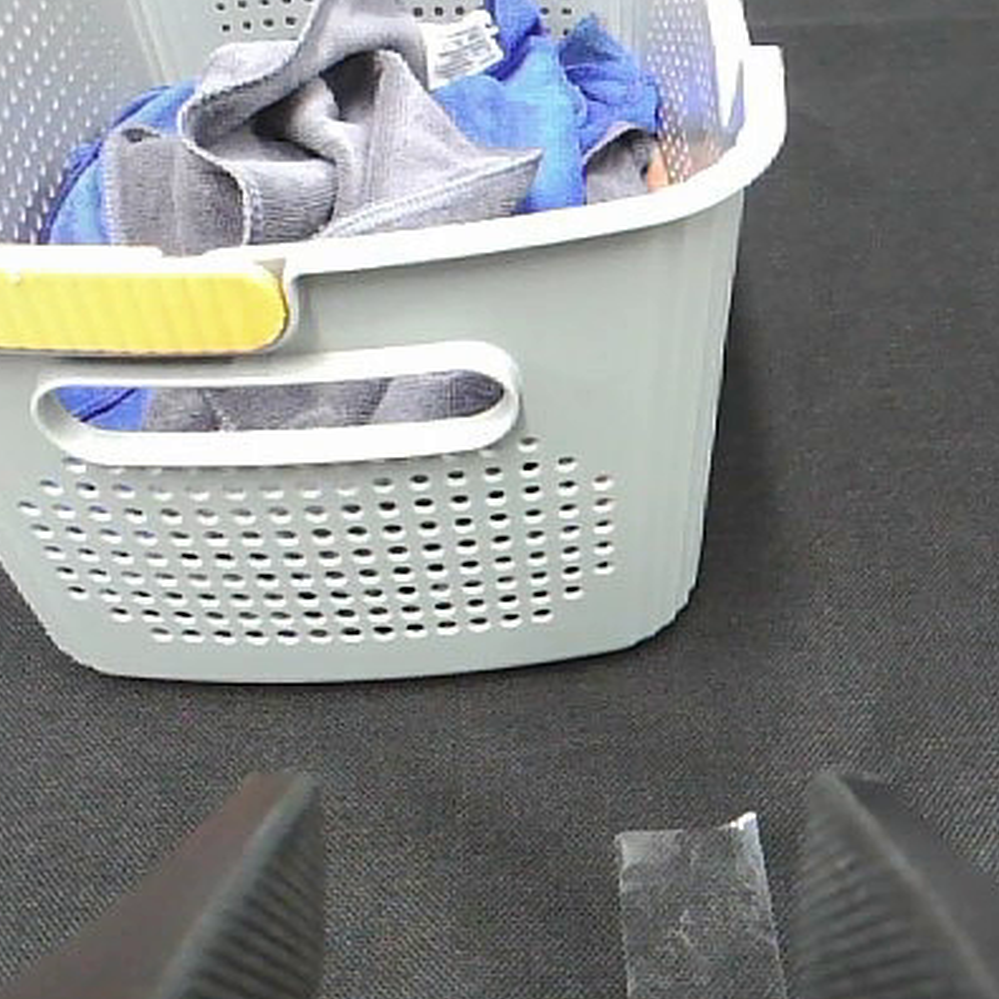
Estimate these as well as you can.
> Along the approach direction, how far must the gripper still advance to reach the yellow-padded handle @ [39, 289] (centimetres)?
18.6cm
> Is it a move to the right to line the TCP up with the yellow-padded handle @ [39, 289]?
no
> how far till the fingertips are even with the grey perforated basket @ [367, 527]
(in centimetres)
23.4cm
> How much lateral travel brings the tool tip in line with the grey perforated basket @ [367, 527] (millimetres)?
left 52mm
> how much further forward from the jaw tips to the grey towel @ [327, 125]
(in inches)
12.7in
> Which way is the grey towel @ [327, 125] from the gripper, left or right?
left
